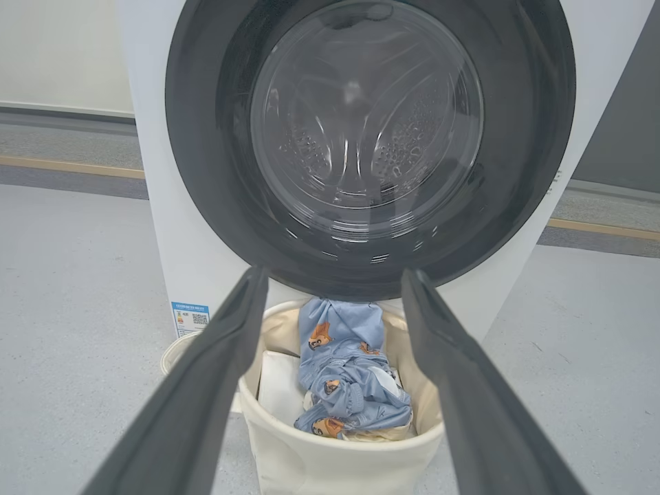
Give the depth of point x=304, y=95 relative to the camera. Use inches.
16.8 inches
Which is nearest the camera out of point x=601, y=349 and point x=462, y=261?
point x=462, y=261
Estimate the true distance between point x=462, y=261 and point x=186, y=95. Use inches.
16.9 inches
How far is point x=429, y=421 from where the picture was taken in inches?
18.1 inches
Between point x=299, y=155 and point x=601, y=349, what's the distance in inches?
35.8 inches
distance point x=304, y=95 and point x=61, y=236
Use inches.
38.9 inches
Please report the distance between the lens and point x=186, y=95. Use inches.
15.6 inches
